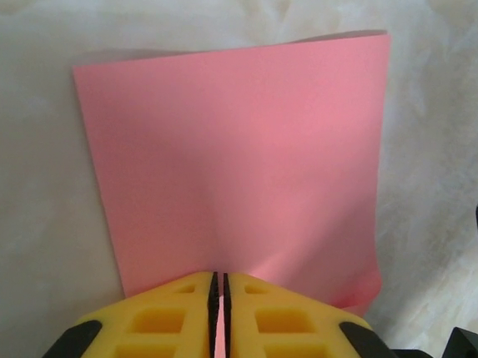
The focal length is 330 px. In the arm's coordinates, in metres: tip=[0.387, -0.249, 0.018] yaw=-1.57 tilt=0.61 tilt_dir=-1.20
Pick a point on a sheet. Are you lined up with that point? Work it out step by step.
Sheet: at (231, 157)
Going straight down, the gripper lands at: (216, 284)
Error right in the picture ~ 0.004 m
Error up in the picture ~ 0.038 m
Picture right, in the arm's axes = (cos(yaw), sin(yaw)) = (cos(-1.57), sin(-1.57)) = (0.001, -1.000)
Picture up, in the arm's axes = (-sin(yaw), cos(yaw)) = (1.000, 0.001)
Move = error right * picture right + error up * picture up = 0.004 * (0.001, -1.000) + 0.038 * (1.000, 0.001) = (0.038, -0.004) m
Target = tip + move = (0.387, -0.249) + (0.038, -0.004) = (0.425, -0.253) m
Distance to move = sqrt(0.038**2 + (-0.004)**2) = 0.038 m
Lined up (within 0.02 m)? 0.038 >= 0.02, so no
